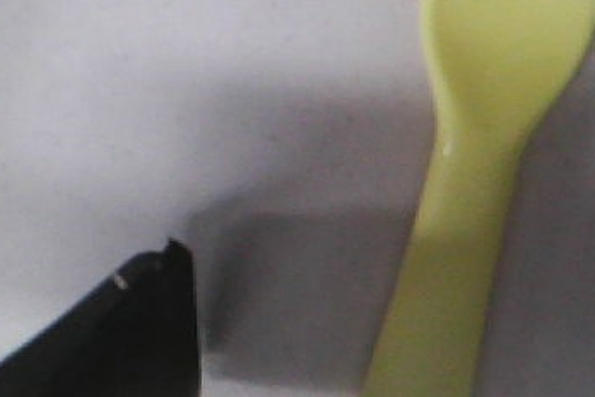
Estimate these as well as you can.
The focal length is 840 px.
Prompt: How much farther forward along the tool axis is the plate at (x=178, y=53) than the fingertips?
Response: Still 25 mm.

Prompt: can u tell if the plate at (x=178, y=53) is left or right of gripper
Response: The plate at (x=178, y=53)? left.

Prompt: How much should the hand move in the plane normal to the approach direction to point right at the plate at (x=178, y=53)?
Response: Move the gripper 39 mm left and 29 mm up.

